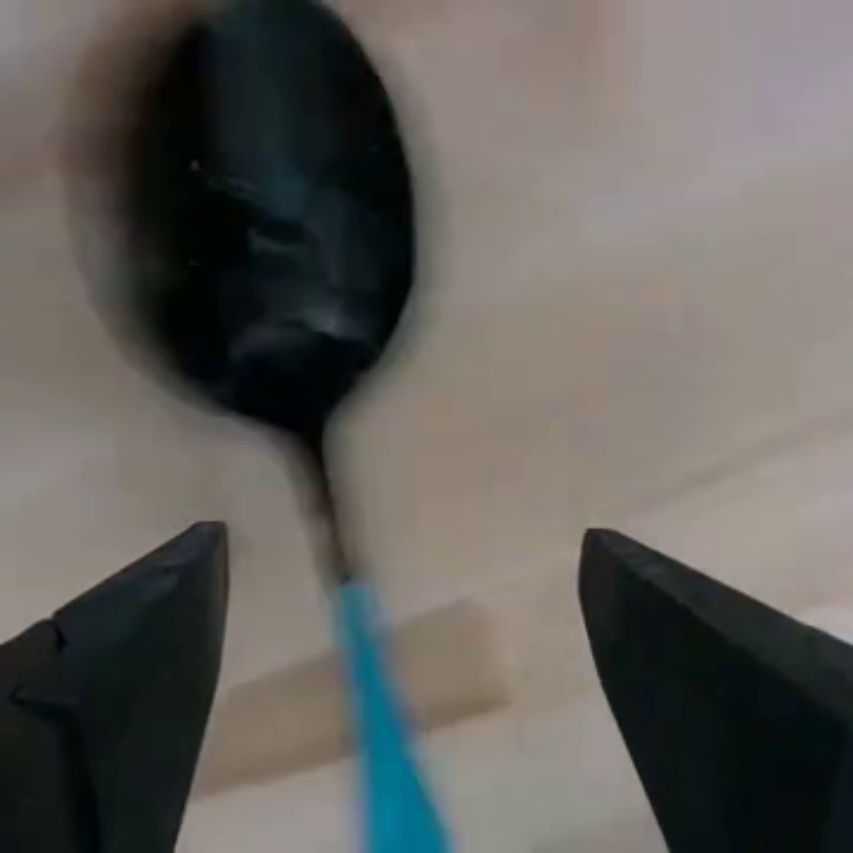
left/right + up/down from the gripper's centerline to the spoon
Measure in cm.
left by 1.8, up by 5.1
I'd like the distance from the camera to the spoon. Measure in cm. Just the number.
8.5
